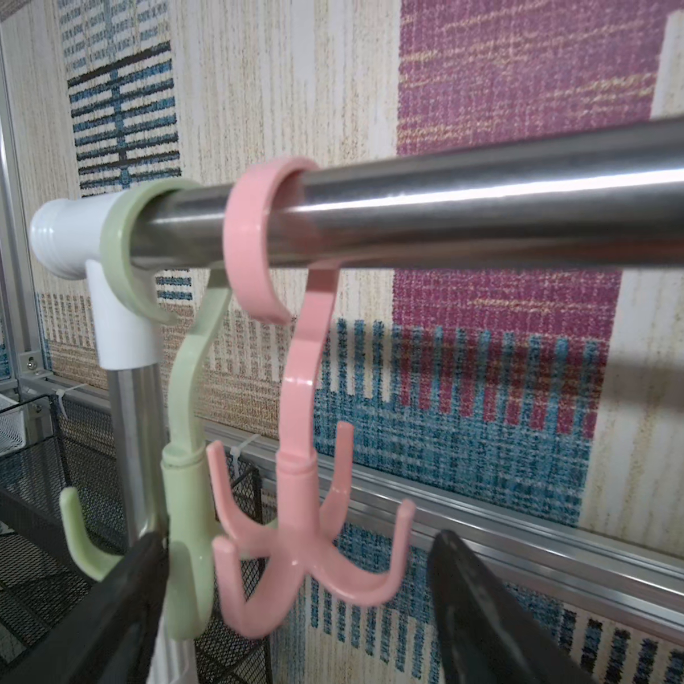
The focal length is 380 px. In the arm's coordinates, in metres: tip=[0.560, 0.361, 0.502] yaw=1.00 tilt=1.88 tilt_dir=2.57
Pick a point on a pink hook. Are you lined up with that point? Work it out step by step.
Pink hook: pixel (303, 473)
Going straight down, the gripper lands at: (301, 557)
Gap right in the image ~ 0.000 m
Gap up in the image ~ 0.012 m
Image right, in the arm's axes = (cos(yaw), sin(yaw)) = (cos(1.00), sin(1.00)) = (0.540, 0.841)
Image up, in the arm's axes = (-sin(yaw), cos(yaw)) = (-0.841, 0.540)
Move = gap right * image right + gap up * image up = 0.000 * (0.540, 0.841) + 0.012 * (-0.841, 0.540) = (-0.010, 0.006) m
Target = tip + move = (0.560, 0.361) + (-0.010, 0.006) = (0.550, 0.367) m
Length of the move = sqrt((-0.010)**2 + 0.006**2) = 0.012 m
Lined up (within 0.02 m)? 0.012 < 0.02, so yes
